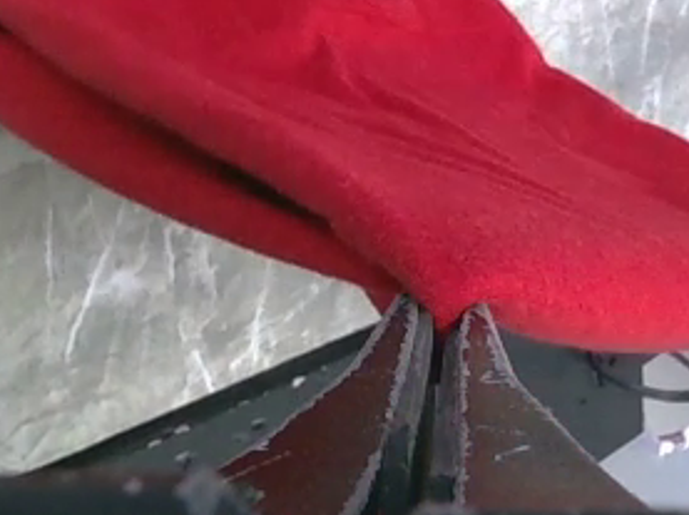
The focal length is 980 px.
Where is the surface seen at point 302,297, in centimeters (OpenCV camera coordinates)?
(-1.5, 1.5, 38.5)

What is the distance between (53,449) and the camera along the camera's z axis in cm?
32.2

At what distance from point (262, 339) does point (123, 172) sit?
13.2 centimetres

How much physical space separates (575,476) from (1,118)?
227 millimetres

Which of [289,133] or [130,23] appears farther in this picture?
[130,23]

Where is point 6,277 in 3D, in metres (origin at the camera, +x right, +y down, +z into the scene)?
(-0.099, 0.005, 0.305)

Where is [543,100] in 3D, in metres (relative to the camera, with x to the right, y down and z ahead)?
(0.076, -0.059, 0.361)

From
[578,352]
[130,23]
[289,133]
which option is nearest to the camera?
[289,133]

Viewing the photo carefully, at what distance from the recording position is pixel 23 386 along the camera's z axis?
1.026 ft

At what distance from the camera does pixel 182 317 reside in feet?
1.14

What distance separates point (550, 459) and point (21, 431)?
0.26 metres

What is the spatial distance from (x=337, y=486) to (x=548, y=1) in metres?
0.43

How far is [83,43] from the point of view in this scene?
0.26 m

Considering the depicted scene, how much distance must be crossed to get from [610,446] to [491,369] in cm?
47.1

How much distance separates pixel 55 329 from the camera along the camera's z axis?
0.32 metres

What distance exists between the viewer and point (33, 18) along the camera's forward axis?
25.9 centimetres

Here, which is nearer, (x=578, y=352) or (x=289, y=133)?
(x=289, y=133)

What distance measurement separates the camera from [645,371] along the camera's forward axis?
1.862ft

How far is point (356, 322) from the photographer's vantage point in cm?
40.7

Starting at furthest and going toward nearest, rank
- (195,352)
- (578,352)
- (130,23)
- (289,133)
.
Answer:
(578,352)
(195,352)
(130,23)
(289,133)

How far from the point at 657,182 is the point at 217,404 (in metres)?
0.17

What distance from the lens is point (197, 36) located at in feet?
1.00
